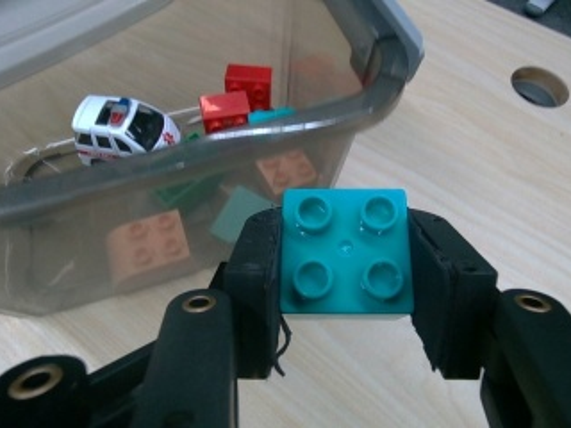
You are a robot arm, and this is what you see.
Question: distance from the spot at pixel (397, 241) to the teal brick at (343, 250)?
Answer: 13 mm

Question: The spot at pixel (209, 222) nearer to the lens than the teal brick at (343, 250)? Reply YES or NO.
Answer: NO

Question: The spot at pixel (466, 216): more than 200 mm from the lens or not? Reply YES or NO.
Answer: YES

Question: Verify: the spot at pixel (241, 223) has smaller depth from the camera than the spot at pixel (200, 159). Reply YES or NO.
Answer: NO

Question: How far off is the spot at pixel (209, 222) from the spot at pixel (241, 223)?
Answer: 19 mm

